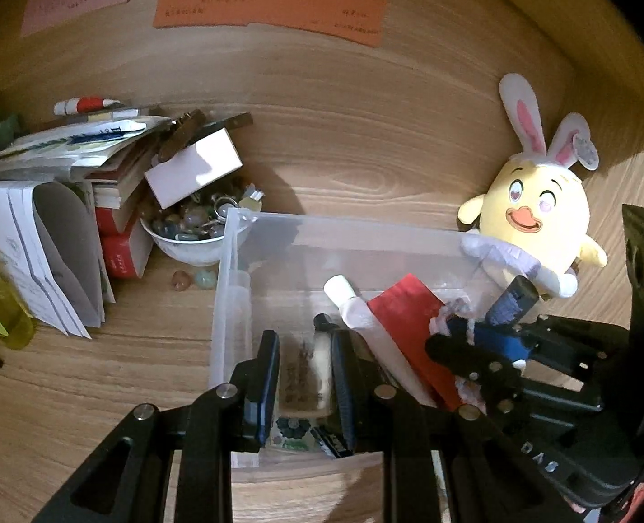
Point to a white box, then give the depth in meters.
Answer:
(193, 166), 0.183 meters

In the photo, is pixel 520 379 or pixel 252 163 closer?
pixel 520 379

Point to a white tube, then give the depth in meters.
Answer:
[357, 315], 0.211 meters

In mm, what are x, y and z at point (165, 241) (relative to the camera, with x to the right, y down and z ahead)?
(-117, -15, 185)

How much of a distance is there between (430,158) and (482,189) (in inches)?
4.52

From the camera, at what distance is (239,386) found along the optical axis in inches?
3.16

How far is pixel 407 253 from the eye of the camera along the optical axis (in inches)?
9.24

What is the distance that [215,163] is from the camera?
0.612 ft

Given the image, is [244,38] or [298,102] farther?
[298,102]

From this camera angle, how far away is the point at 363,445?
65 mm

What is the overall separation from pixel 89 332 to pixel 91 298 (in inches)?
1.29

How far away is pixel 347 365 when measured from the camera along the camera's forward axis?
0.094 metres

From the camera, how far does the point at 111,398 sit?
0.429 feet

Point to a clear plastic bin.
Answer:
(235, 266)

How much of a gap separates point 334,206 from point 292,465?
0.880 feet

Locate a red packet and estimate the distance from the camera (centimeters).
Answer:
(411, 311), 21.9 centimeters

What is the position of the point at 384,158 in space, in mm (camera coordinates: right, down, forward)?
(72, -116, 295)

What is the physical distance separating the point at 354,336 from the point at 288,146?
0.697 ft

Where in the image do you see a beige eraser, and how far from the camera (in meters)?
(303, 379), 0.114 meters

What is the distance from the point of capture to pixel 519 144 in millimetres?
302

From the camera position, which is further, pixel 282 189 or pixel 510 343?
pixel 282 189

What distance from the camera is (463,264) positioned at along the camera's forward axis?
26.5 centimetres
